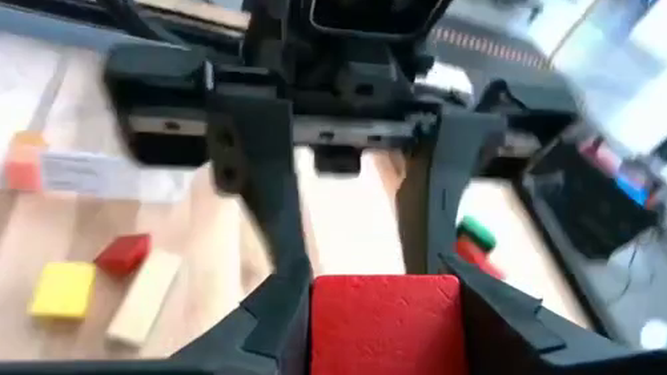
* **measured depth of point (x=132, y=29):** 49.7 cm.
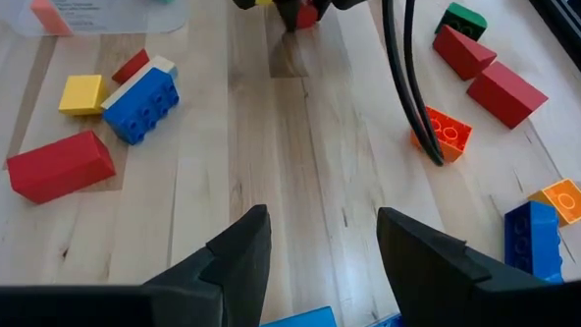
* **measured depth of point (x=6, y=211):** 25.2 cm.
